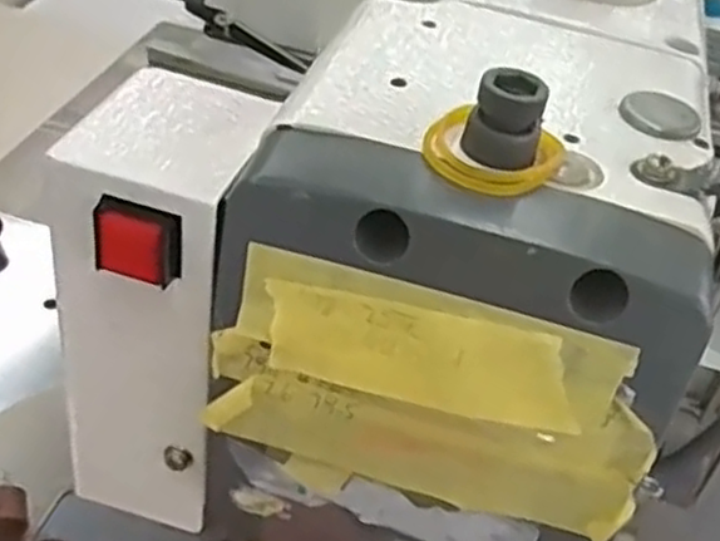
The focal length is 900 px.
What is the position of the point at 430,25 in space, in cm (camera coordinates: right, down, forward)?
(2.1, -7.1, 26.1)

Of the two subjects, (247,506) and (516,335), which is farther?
(247,506)

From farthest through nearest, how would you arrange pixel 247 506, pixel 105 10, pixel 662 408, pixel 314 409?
pixel 105 10 → pixel 247 506 → pixel 314 409 → pixel 662 408

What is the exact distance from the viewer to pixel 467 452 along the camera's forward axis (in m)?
0.22

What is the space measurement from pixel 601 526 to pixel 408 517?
0.163ft

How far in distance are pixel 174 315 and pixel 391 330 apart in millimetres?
58

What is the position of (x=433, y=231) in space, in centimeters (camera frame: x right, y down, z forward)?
(1.6, -0.8, 19.3)

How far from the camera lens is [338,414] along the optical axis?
0.719ft

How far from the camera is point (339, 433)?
0.22 meters

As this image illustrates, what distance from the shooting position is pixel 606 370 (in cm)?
19.5

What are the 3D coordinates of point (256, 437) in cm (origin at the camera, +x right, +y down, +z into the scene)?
(-2.6, 4.3, 22.8)

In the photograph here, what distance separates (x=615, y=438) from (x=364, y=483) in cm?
6.6

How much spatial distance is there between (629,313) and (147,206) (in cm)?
10.9

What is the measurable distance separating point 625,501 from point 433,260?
0.248ft

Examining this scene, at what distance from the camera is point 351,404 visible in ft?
0.71

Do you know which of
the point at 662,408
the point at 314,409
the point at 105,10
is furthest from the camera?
the point at 105,10

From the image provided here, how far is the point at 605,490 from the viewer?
0.21 meters

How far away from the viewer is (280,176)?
0.656 feet

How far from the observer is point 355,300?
0.20m

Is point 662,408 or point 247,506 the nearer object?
point 662,408

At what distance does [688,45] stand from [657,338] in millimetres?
126

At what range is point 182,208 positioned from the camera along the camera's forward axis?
0.20 metres

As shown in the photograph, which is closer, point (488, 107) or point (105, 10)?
point (488, 107)
